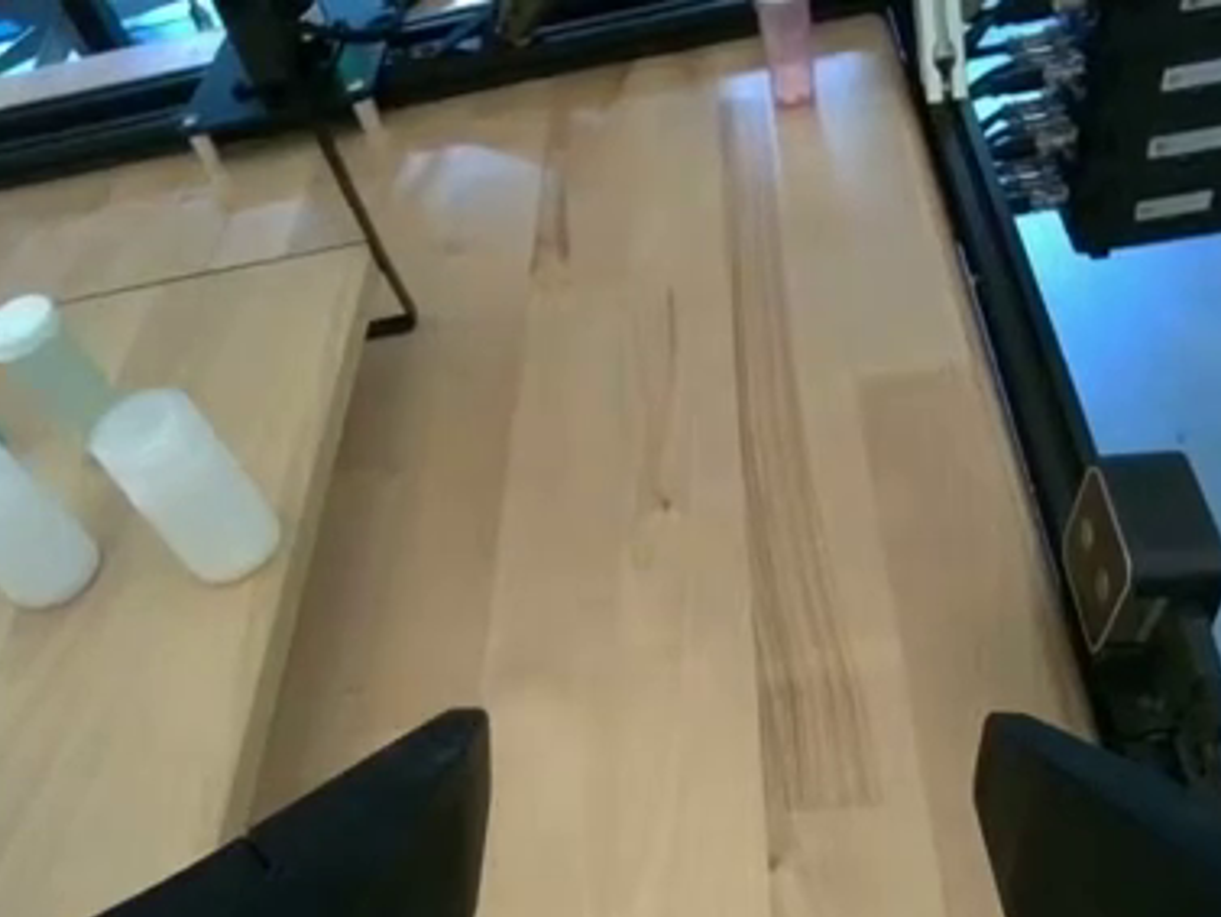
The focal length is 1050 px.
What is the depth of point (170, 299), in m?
0.47
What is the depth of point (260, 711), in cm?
32.3
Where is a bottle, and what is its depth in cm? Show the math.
Pixel: (163, 455)
Edge pixels: (123, 403), (254, 568)
Span in the image = sqrt((254 - 123)^2 + (568 - 403)^2) = 211 px
True span: about 6.5 cm
Depth = focal length * true span / span in the image = 1050 * 6.5 / 211 = 32.3 cm
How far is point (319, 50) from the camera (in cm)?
62.5
